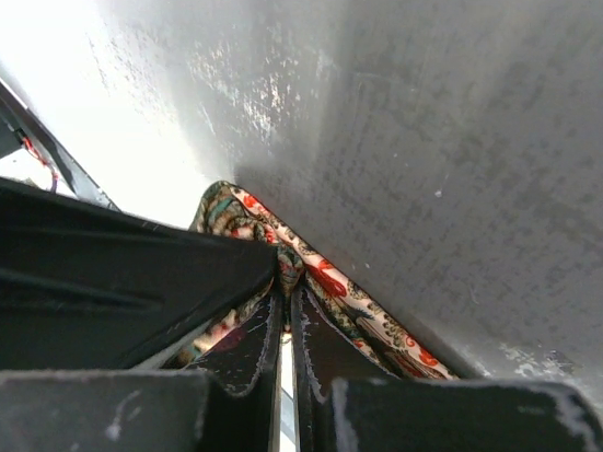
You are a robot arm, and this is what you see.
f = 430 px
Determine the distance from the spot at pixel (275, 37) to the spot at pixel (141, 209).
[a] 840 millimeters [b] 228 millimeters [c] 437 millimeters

b

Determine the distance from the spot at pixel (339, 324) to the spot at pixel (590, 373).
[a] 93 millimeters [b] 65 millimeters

b

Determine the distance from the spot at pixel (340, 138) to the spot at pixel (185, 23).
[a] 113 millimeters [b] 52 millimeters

b

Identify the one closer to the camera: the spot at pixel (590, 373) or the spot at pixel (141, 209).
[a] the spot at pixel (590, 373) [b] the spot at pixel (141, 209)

a

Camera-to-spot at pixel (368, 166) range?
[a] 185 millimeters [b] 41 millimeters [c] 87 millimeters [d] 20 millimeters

c

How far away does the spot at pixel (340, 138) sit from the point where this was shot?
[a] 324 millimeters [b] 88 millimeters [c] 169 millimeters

b

